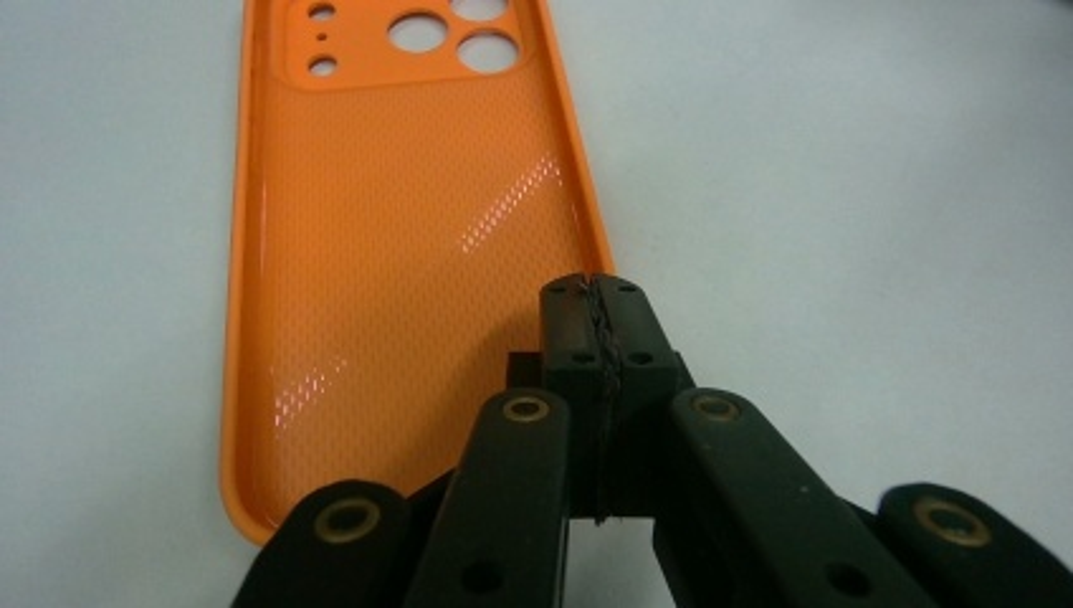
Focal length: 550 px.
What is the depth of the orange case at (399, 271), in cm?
11.4
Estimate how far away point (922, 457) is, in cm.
10.7
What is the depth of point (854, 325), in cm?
11.9
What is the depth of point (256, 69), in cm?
13.8
